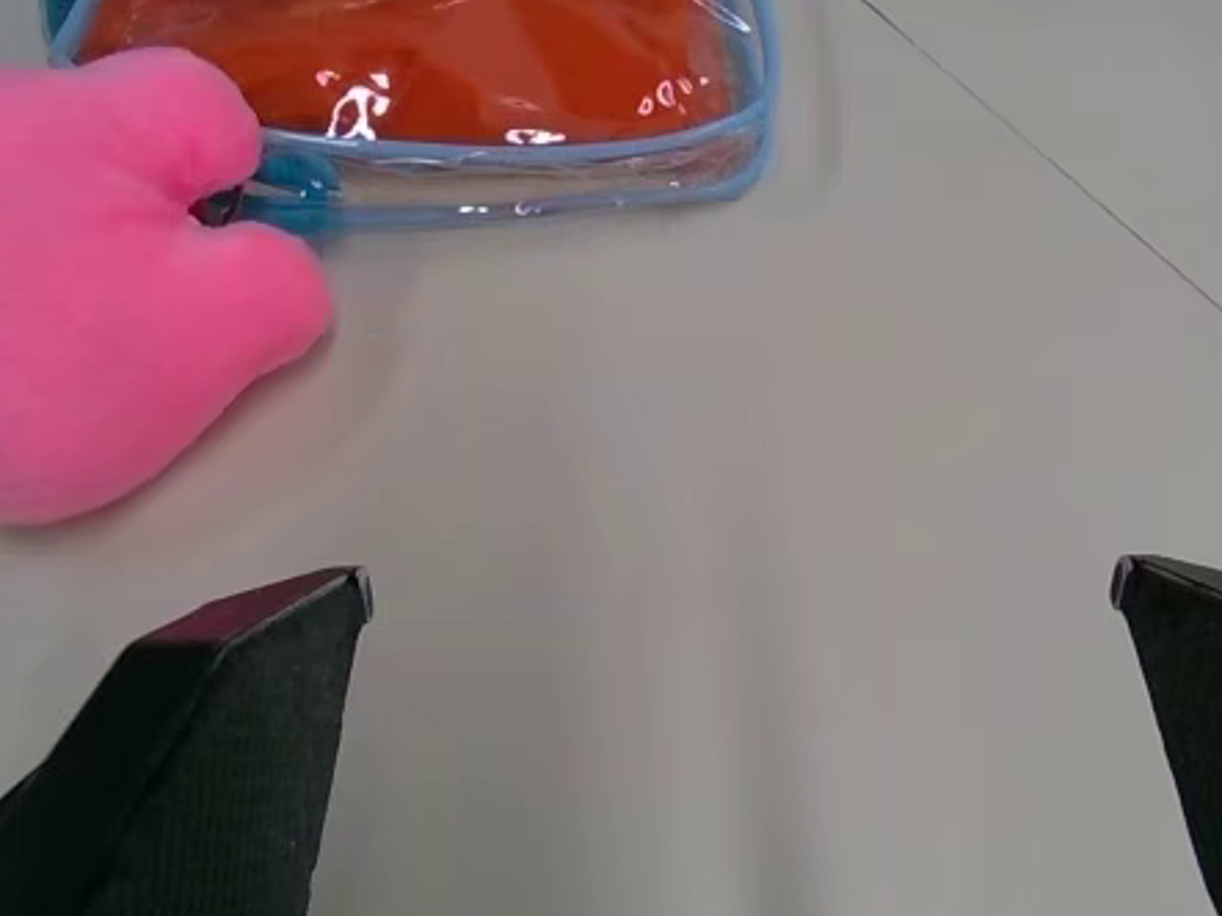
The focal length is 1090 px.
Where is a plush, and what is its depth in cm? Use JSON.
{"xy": [48, 329], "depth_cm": 20.4}
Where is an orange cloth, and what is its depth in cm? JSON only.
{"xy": [533, 40], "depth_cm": 29.8}
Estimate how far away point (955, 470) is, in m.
0.257
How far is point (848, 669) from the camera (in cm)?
22.7
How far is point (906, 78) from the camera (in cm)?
33.6
